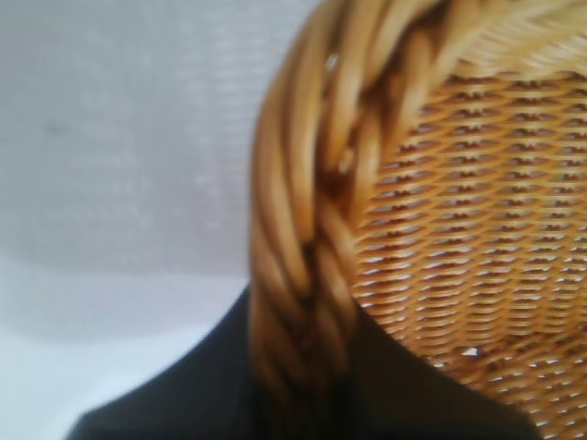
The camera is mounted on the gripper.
Prompt: Compute the depth of the point at (x=231, y=411) in camera coordinates. Tell me briefly.
Response: Somewhere near 6.0 centimetres.

Prompt: What distance separates the point at (x=480, y=278) from the camera? Tell me briefly.
Response: 18.1 centimetres, roughly.

Prompt: Farther one, the point at (x=58, y=70) or the point at (x=148, y=295)? Tell me briefly.
Response: The point at (x=148, y=295), I'd say.

Prompt: How big is the depth gap between the point at (x=247, y=17) and the point at (x=156, y=398)? Tell me briefly.
Response: Around 12.6 centimetres, I think.

Prompt: What is the distance between the camera and the point at (x=506, y=333)? Tell me briefly.
Response: 19.6 centimetres from the camera.

